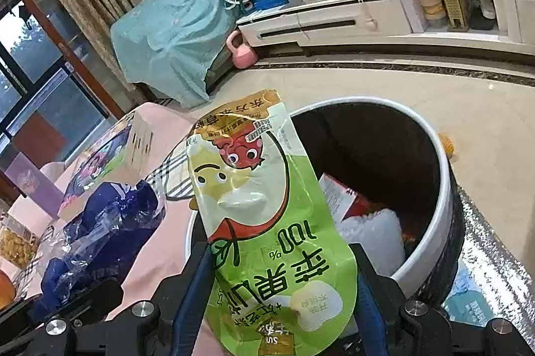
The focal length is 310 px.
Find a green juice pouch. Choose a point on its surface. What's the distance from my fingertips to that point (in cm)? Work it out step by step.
Where the fingertips would meet: at (278, 255), depth: about 12.9 cm
Green juice pouch: at (270, 252), depth: about 11.4 cm
Forward = object depth - fingertip depth = 11.4 - 12.9 = -1.5 cm
Right of the fingertips: about -0.3 cm
Down from the fingertips: about -0.5 cm
Straight-line distance = sqrt(forward^2 + right^2 + down^2) = sqrt((-1.5)^2 + (-0.3)^2 + (-0.5)^2) = 1.6 cm
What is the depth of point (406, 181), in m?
0.26
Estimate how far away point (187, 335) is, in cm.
7.8
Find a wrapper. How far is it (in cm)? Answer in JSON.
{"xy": [99, 242], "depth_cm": 15.2}
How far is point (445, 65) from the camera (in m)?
1.02
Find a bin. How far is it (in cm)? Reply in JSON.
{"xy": [445, 227], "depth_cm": 15.0}
